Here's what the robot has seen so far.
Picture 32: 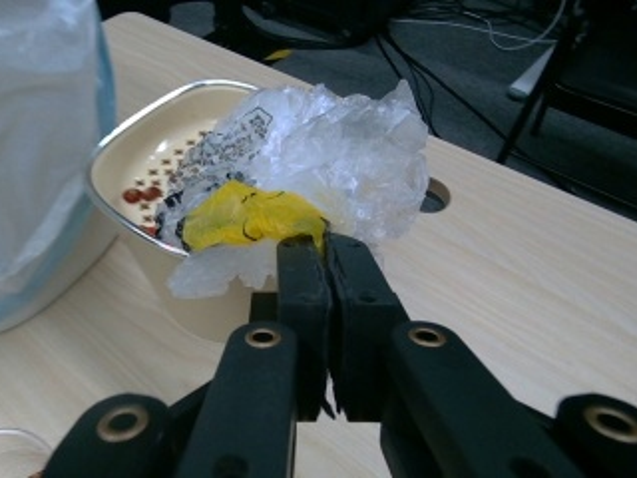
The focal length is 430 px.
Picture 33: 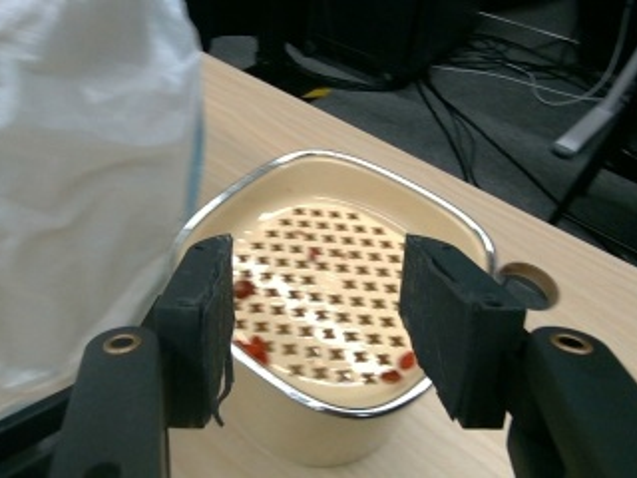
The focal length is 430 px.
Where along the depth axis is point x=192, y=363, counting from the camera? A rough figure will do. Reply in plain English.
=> Along the camera's viewing axis, point x=192, y=363 is 7 cm out.
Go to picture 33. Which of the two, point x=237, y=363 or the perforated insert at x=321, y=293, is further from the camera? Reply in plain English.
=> When point x=237, y=363 and the perforated insert at x=321, y=293 are compared by camera distance, the farther is the perforated insert at x=321, y=293.
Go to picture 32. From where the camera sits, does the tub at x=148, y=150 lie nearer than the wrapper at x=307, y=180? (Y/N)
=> N.
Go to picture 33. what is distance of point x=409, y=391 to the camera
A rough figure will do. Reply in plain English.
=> Point x=409, y=391 lies at roughly 18 cm from the camera.
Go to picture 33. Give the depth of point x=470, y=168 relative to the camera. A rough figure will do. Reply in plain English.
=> The distance from the camera to point x=470, y=168 is 146 cm.
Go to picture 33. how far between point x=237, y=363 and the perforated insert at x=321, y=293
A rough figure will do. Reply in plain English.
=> The 3D distance between point x=237, y=363 and the perforated insert at x=321, y=293 comes to 7 cm.
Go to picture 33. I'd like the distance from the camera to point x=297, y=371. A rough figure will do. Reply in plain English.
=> Seen from the camera, point x=297, y=371 lies at a depth of 20 cm.
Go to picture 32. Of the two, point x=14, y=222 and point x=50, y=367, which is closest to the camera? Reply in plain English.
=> Between point x=50, y=367 and point x=14, y=222, the nearer to the camera turns out to be point x=14, y=222.
